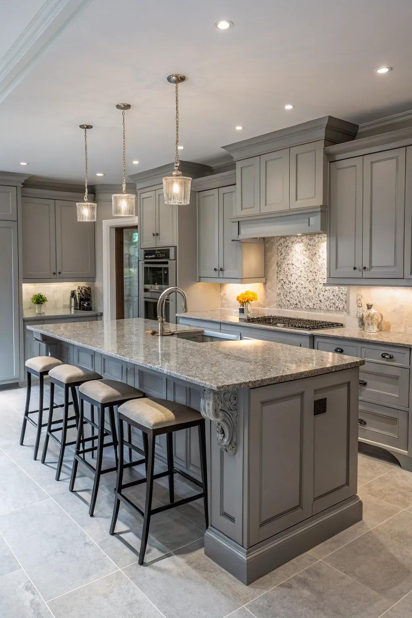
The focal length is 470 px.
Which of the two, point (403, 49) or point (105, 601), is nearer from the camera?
point (105, 601)

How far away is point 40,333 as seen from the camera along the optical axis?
4199mm

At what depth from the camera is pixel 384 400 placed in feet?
11.7

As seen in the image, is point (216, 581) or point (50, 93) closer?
point (216, 581)

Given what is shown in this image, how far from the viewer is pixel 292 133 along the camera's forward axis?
4141 millimetres

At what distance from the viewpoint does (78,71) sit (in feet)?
9.64

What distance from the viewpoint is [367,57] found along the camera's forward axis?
2.78 m

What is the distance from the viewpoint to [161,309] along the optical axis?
11.4 feet

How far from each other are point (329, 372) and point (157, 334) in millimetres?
1500

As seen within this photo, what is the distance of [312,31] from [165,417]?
7.11 feet

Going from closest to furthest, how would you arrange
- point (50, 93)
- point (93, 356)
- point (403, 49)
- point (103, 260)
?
point (403, 49) → point (50, 93) → point (93, 356) → point (103, 260)

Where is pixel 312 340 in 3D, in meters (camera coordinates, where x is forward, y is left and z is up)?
(4.05, -0.92, -0.28)

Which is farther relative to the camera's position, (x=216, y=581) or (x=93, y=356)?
(x=93, y=356)

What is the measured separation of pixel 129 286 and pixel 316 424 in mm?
4930

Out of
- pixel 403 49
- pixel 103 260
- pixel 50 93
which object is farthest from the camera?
pixel 103 260

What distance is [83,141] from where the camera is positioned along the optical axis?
14.9 ft

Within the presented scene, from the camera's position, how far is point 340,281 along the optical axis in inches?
161

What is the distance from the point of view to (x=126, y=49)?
2.66 m

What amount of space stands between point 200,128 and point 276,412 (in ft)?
9.29

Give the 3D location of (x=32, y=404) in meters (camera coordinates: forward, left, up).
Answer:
(5.14, 1.90, -1.04)

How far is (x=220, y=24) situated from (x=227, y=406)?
192 centimetres

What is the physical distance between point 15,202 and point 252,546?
5.15m

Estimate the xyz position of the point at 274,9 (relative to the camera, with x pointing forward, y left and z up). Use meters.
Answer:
(2.28, -0.33, 1.45)
